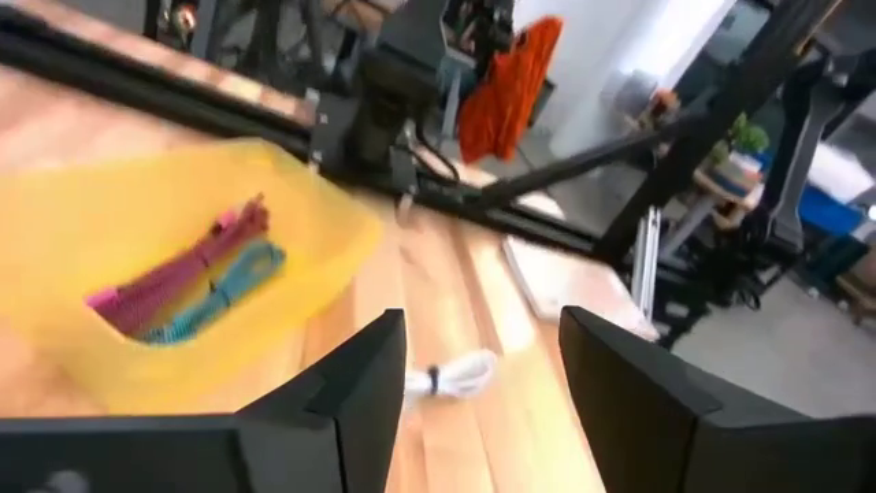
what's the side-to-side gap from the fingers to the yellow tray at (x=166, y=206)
18.3 cm to the left.
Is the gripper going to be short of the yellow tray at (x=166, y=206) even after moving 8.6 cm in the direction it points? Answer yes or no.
Yes.
